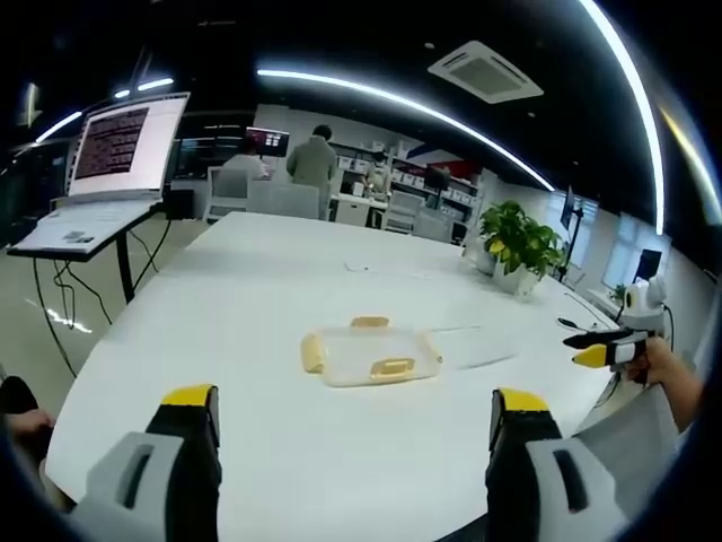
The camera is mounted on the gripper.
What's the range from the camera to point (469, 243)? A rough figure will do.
Approximately 105 centimeters.
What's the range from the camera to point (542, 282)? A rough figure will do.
Approximately 115 centimeters.
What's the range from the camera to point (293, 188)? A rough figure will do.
Approximately 136 centimeters.
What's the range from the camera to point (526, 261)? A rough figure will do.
Approximately 69 centimeters.
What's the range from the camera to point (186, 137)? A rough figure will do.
Approximately 341 centimeters.
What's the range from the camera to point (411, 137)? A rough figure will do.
Approximately 516 centimeters.
